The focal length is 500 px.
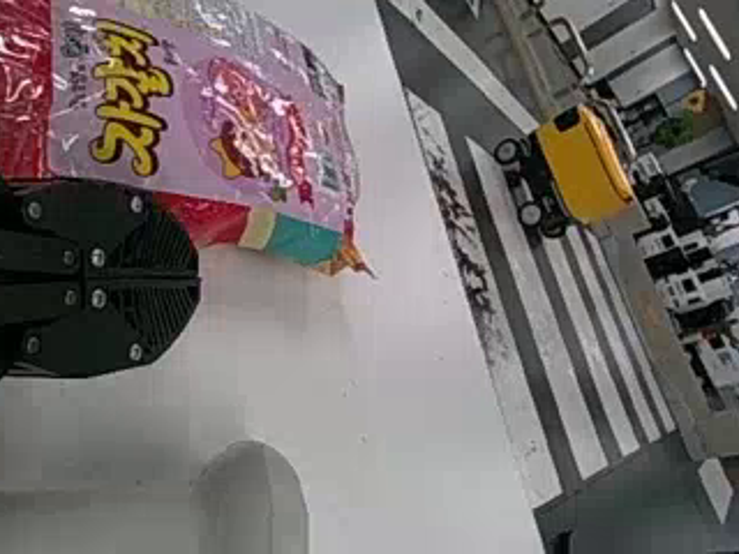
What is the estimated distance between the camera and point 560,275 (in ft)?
12.877

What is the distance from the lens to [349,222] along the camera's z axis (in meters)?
0.303

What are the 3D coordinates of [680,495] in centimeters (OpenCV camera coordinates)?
(259.8, 183.0, 425.2)

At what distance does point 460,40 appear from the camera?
443.7cm

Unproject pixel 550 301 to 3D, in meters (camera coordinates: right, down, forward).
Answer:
(1.241, 0.166, 3.477)

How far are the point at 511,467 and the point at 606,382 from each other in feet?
12.237

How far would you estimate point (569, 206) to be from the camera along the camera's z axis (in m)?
3.542

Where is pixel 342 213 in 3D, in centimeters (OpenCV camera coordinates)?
(-1.5, -3.6, 28.8)

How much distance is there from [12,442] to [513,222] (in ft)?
11.651

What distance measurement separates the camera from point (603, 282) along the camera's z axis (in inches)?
205.16

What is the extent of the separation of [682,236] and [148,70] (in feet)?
32.711

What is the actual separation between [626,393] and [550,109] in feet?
13.051

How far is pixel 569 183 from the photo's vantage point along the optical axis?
351.4 centimetres

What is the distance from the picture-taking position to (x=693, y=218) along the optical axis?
28.373 ft

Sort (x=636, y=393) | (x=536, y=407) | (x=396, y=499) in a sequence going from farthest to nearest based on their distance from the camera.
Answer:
(x=636, y=393), (x=536, y=407), (x=396, y=499)

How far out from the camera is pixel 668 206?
332.51 inches

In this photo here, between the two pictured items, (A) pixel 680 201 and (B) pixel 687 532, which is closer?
(B) pixel 687 532

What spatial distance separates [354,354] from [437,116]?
299.7cm

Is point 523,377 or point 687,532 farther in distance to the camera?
point 687,532

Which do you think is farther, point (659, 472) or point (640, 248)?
point (640, 248)

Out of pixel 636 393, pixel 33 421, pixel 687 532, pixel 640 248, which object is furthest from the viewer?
pixel 640 248

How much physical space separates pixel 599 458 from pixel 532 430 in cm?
90.9

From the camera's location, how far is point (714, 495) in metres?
5.459
